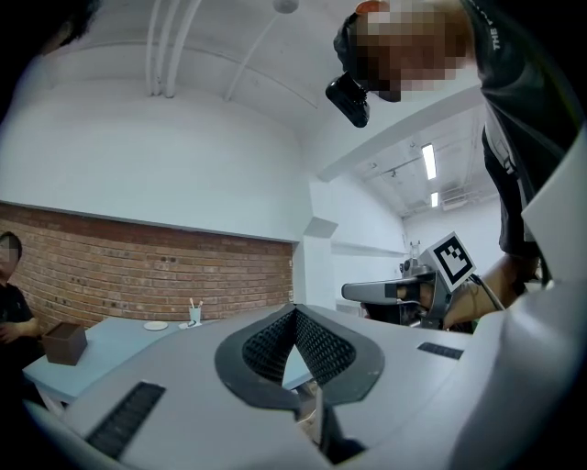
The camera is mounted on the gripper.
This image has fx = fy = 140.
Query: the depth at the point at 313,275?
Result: Seen from the camera, the point at 313,275 lies at a depth of 130.4 cm.
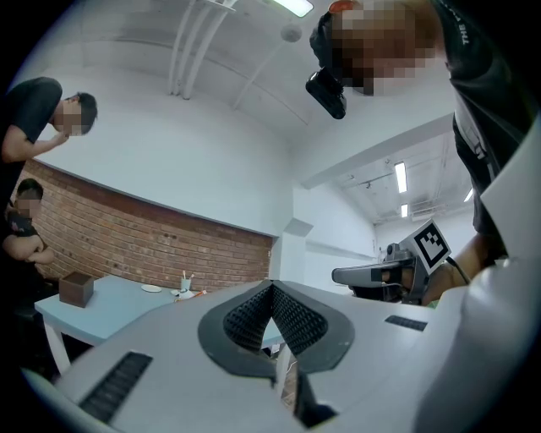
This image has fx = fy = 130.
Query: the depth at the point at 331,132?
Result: Seen from the camera, the point at 331,132 lies at a depth of 139.1 cm.
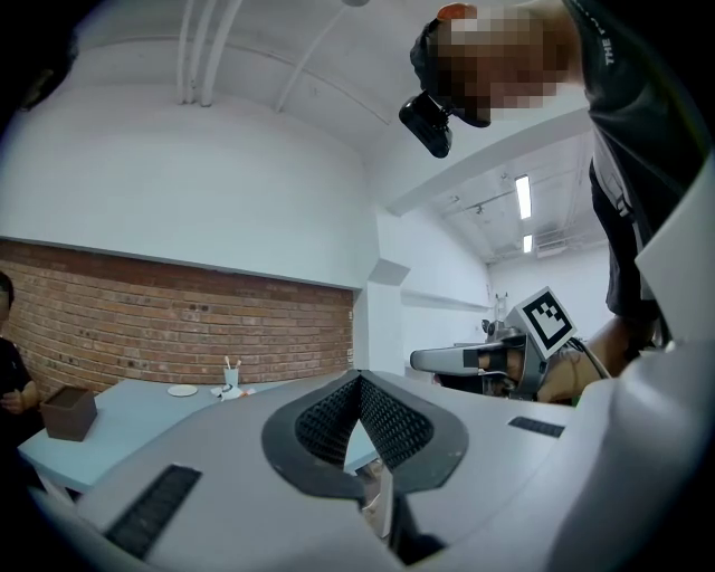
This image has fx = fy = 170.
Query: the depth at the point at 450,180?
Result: Seen from the camera, the point at 450,180 lies at a depth of 108.1 cm.
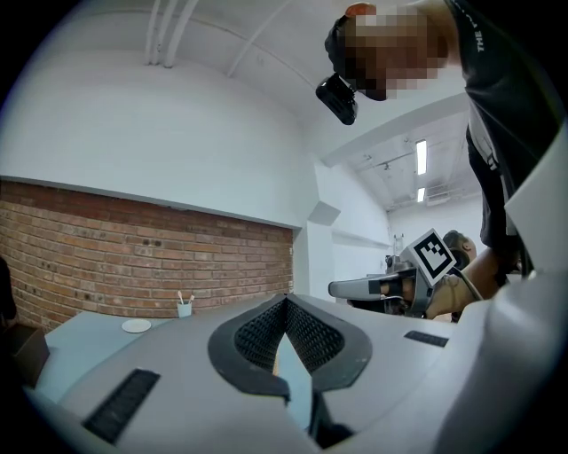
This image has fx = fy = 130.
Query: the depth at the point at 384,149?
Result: Seen from the camera, the point at 384,149 lies at a depth of 207.8 cm.
